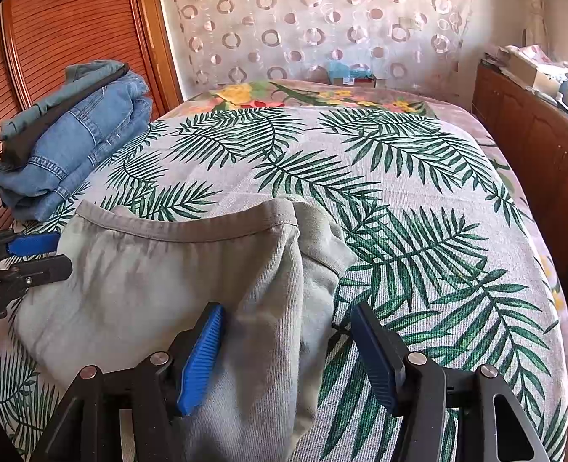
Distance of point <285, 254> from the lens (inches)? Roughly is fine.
Roughly 5 in.
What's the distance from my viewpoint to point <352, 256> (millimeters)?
Roughly 153 mm.
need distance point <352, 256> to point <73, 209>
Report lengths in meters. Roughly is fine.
Roughly 0.30 m.
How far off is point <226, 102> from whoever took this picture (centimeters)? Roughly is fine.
Roughly 109 cm.
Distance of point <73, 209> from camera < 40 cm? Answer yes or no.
Yes.
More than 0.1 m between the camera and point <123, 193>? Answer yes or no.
Yes.
